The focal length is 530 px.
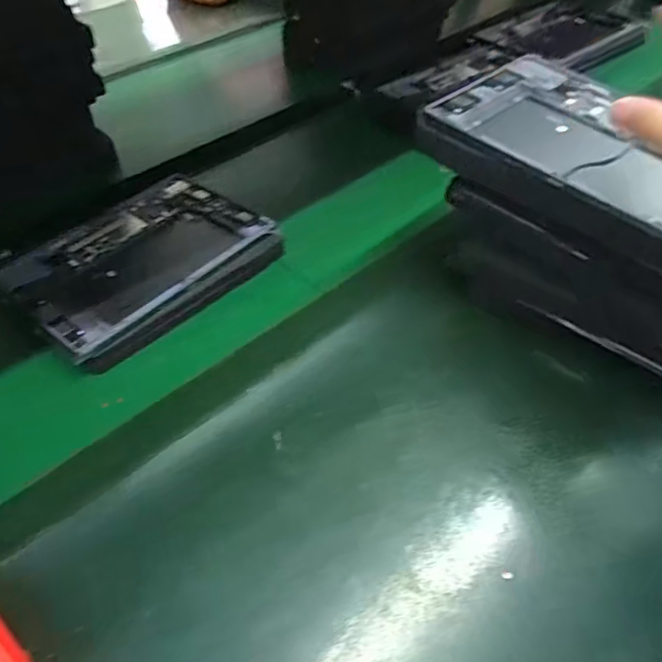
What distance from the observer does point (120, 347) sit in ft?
1.55

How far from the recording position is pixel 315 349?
48.8cm

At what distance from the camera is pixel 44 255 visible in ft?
1.79

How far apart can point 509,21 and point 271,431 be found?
899mm

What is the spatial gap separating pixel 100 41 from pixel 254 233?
244.2 cm

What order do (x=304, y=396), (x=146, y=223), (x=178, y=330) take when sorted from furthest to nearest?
(x=146, y=223), (x=178, y=330), (x=304, y=396)

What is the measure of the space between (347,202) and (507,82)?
0.586 feet

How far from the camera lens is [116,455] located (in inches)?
16.47

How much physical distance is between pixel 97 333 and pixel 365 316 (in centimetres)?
25.0

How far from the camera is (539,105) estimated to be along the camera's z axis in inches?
20.19

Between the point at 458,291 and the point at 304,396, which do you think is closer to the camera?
the point at 304,396

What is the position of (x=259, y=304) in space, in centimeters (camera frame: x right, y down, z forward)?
(-7.9, -2.4, 56.7)

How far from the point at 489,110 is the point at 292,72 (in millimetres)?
599

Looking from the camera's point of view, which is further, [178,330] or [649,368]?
[178,330]

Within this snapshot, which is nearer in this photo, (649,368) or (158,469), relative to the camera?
(158,469)

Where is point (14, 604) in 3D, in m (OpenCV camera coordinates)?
(-0.215, 0.185, 0.325)

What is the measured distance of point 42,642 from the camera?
0.31 metres

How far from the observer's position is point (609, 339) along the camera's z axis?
0.48 metres

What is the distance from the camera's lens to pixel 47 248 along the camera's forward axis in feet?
1.81

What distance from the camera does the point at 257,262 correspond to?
56.9 cm

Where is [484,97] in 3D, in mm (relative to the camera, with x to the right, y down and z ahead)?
(131, -201, 511)

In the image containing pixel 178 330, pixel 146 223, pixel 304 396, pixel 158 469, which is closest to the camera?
pixel 158 469

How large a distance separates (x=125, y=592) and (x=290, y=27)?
3.064 ft
